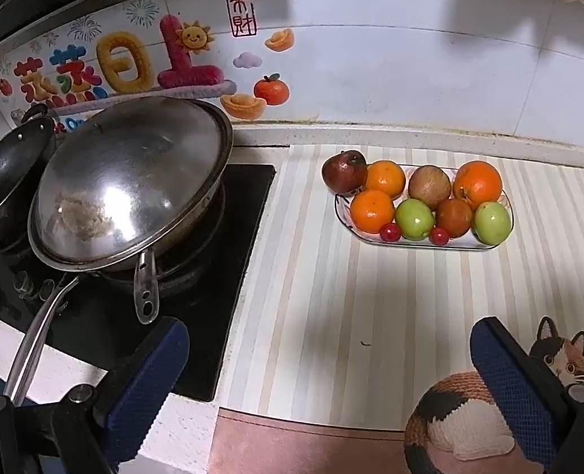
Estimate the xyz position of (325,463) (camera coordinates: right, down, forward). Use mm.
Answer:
(31, 257, 329)

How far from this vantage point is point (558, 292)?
391 millimetres

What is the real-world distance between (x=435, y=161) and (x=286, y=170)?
0.27 m

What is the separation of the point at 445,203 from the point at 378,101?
0.22 m

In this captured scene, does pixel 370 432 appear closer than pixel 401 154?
Yes

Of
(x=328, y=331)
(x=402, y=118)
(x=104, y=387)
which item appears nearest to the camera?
(x=104, y=387)

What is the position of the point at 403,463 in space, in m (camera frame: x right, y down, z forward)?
(0.117, 0.258, 0.314)

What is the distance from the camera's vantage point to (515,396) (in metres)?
0.07

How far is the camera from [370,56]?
0.48 meters

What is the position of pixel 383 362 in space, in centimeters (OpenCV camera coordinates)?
(10.8, 15.4, 39.0)

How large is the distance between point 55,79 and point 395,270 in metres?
0.80

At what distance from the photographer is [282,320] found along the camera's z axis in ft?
1.45

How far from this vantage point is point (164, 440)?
0.36 metres

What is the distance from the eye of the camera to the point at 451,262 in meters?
0.45

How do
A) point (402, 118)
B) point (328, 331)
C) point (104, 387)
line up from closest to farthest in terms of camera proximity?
point (104, 387) → point (328, 331) → point (402, 118)

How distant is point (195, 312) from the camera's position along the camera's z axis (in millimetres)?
459

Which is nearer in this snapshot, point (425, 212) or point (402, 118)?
point (425, 212)

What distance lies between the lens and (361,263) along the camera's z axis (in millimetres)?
476

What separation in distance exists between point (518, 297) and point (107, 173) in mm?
551

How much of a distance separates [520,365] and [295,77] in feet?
1.81

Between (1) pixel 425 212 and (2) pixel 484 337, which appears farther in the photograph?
(1) pixel 425 212

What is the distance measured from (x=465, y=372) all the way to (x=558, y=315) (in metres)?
0.17

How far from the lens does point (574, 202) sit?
47.4cm
